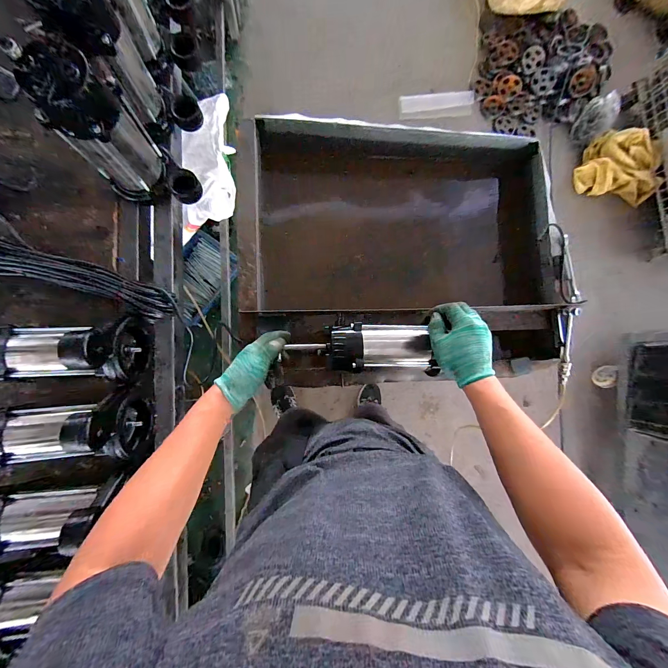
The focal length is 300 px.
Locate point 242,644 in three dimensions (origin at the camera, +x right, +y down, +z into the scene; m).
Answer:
(-0.060, 0.204, 0.194)

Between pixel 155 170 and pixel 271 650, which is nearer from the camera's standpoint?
pixel 271 650

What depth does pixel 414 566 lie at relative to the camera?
0.24 meters

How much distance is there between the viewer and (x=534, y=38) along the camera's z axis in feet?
4.86

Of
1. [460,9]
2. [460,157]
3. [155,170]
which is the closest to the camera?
[155,170]

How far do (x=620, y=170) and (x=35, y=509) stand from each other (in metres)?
2.40

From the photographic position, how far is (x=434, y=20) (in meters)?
1.57

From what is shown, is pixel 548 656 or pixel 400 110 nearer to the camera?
pixel 548 656

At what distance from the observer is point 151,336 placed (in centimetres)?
56.7

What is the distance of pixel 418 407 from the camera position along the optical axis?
1.45 meters

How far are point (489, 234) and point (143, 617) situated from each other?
99.7 centimetres

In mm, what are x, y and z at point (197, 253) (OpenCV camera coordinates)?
(-602, -354, 1300)

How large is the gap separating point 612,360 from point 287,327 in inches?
67.17

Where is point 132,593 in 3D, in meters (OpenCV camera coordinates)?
(-0.180, 0.231, 0.263)

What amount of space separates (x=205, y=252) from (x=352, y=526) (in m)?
1.29

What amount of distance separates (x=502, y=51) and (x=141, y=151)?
1.93 metres

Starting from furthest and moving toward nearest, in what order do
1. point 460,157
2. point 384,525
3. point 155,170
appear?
1. point 460,157
2. point 155,170
3. point 384,525

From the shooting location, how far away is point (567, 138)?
1551 millimetres

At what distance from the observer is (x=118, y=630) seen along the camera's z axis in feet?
0.76

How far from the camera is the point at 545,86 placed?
1473mm

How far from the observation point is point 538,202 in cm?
73.9

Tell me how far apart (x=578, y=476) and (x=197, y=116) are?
865mm

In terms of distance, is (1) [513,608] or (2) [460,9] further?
(2) [460,9]
